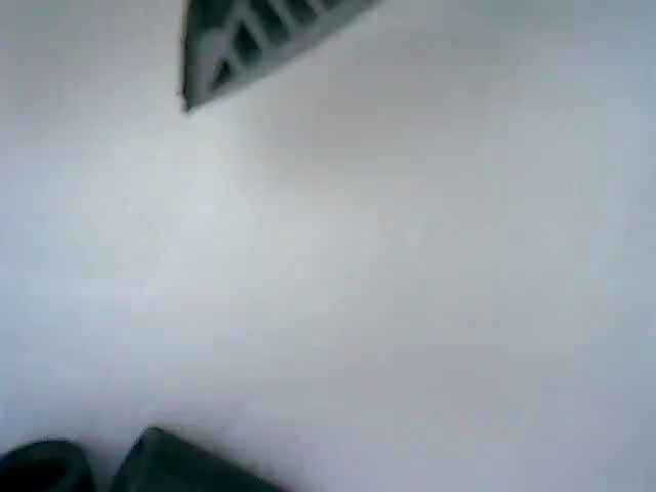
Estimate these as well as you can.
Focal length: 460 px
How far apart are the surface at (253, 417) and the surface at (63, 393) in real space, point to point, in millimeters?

Roughly 66 millimeters.

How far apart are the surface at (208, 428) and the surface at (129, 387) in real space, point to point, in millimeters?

Roughly 31 millimeters.

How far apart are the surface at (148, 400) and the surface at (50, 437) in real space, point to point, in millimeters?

Roughly 32 millimeters.

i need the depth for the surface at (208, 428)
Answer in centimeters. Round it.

16 centimeters.

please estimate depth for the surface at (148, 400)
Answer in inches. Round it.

6 inches from the camera.

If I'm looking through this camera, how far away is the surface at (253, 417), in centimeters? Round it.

16 centimeters or so.

